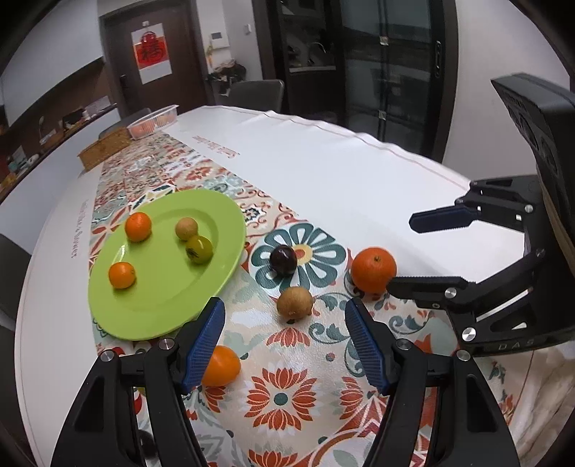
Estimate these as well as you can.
How far does the camera sit from the point at (274, 282)? Answer: 20.5 cm from the camera.
Given 70 cm, is the point at (146, 101) nearer the camera than that? Return a boolean. Answer: False
Can you measure the point at (179, 105) to the point at (155, 148)? Answer: 189.8 cm
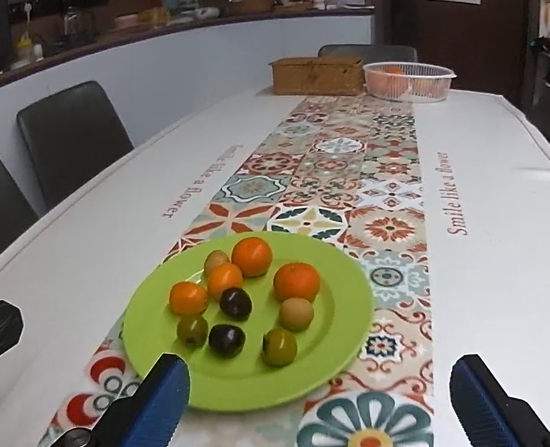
How far does the camera sit from the point at (107, 6)? Answer: 177.1 cm from the camera.
Given 180 cm, is the point at (189, 153) nearer the camera than that? Return a boolean. Answer: True
Can you measure the point at (444, 239) to the point at (435, 174)? Answer: 19.0 cm
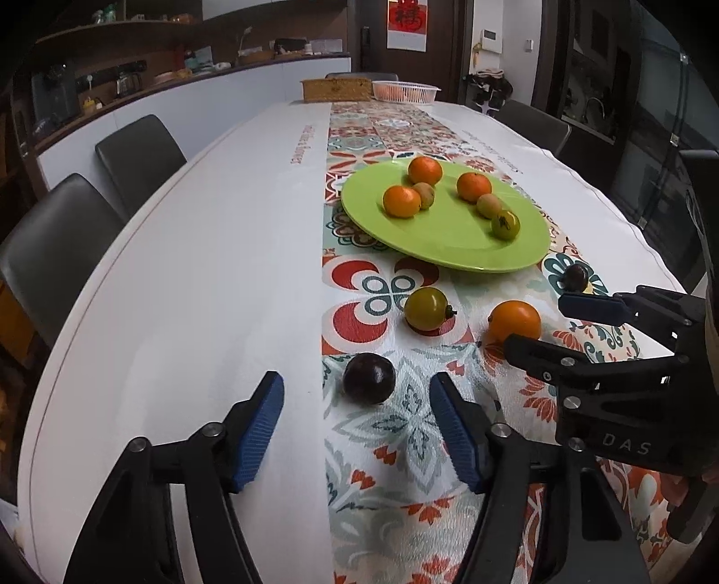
How far does the camera sit from the point at (192, 286)? Answer: 20.9 cm from the camera.
Given 7 cm, is the point at (333, 363) nearer the camera than that? Return a boolean. Answer: False
Can you measure the point at (333, 363) to the point at (215, 397)? Answer: 7.8 cm
